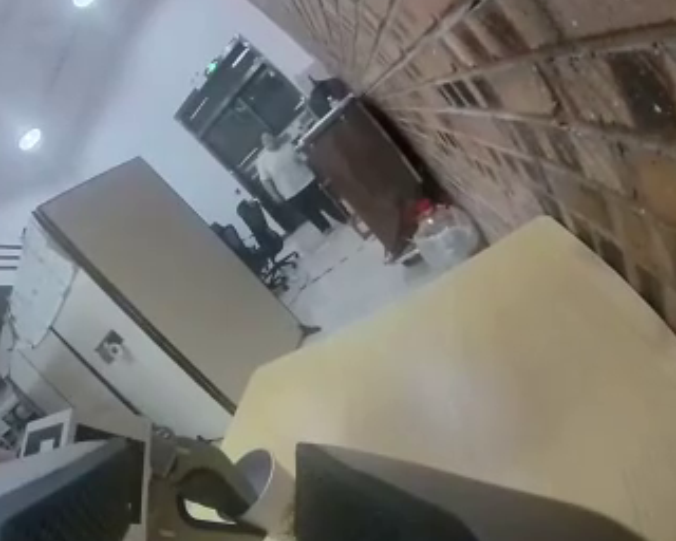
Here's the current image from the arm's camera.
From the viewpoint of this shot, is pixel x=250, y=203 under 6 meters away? yes
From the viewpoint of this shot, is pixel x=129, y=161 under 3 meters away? yes
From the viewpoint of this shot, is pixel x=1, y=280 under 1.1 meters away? no
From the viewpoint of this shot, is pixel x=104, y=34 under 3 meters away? no
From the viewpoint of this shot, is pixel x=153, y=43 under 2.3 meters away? no
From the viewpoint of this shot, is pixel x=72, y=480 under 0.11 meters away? yes
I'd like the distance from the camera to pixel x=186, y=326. 1.62 meters
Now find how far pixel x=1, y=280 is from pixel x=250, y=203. 3.69 meters
